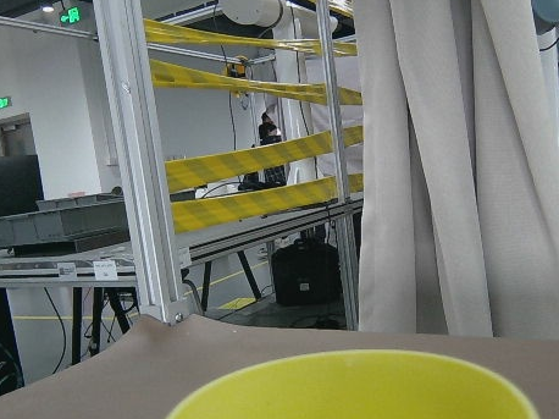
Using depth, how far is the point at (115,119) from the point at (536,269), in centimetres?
That's roughly 66.0 cm.
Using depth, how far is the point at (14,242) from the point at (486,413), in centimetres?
That's roughly 191.6 cm.
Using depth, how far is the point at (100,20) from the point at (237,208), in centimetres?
That's roughly 124.2 cm.
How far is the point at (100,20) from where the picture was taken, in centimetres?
It's 50.0 cm away.
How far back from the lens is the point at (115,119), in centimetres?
51.4 cm or so.
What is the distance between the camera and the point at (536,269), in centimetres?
Close to 85.3 cm.
